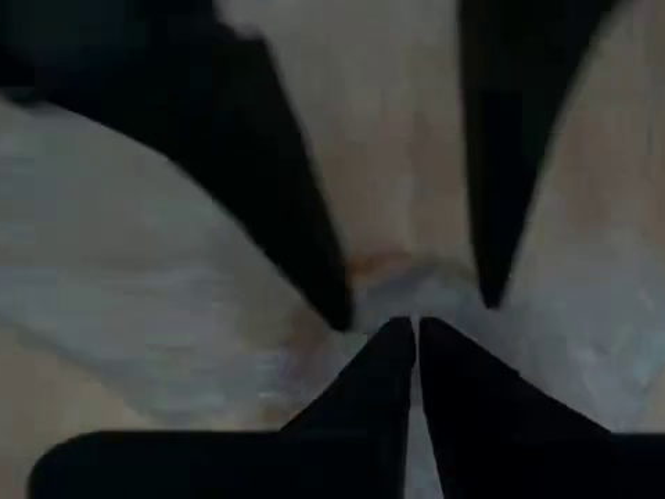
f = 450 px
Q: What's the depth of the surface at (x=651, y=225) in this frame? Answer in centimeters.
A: It's roughly 23.3 centimeters from the lens.
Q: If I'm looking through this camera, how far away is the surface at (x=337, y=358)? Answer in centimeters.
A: Estimated at 22.4 centimeters.
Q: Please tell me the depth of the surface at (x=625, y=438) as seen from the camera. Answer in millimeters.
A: I'd say 33 millimeters.
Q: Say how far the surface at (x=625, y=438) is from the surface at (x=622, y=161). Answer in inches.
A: I'd say 9.9 inches.
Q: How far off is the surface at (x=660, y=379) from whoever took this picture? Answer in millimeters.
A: I'd estimate 231 millimeters.
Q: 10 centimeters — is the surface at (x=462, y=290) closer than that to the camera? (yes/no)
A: no
